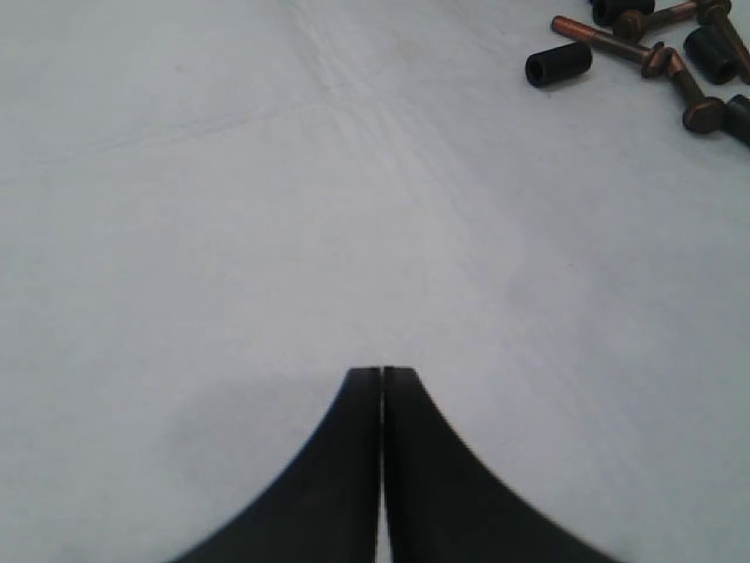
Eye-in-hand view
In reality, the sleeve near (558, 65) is 2 cm wide.
